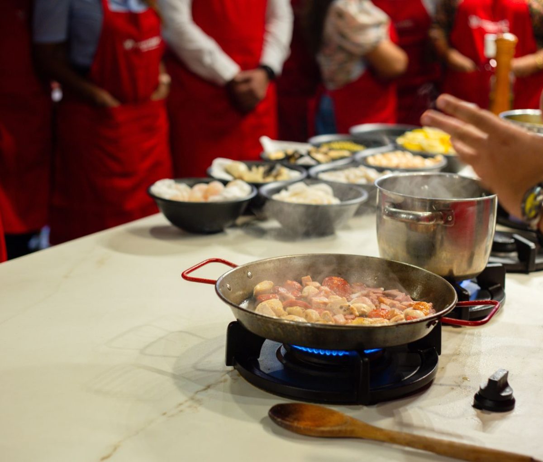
The distance between the camera and the black stove base located at [333, 370] comes out to 4.4 ft.
Measured along its longest side, the larger of the black bowl located at [313, 212] and the black stove base located at [333, 370] is the black stove base.
The length of the steel pan rim located at [339, 326] is about 1.0 ft.
Comparing the wooden pepper grinder with the steel pan rim located at [339, 326], the nearer to the camera is the steel pan rim.
